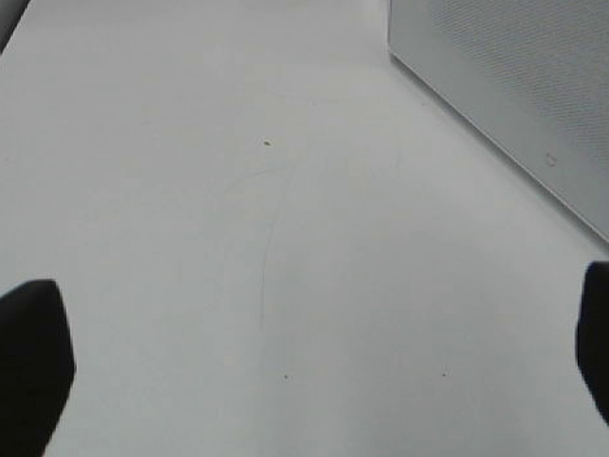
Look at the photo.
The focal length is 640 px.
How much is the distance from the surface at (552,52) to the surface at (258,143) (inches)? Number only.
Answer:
9
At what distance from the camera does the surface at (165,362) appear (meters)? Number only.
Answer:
0.40
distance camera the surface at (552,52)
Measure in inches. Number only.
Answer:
15
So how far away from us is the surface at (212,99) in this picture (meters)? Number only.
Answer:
0.53
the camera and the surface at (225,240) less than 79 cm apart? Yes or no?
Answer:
Yes
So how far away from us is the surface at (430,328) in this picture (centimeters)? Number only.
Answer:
40
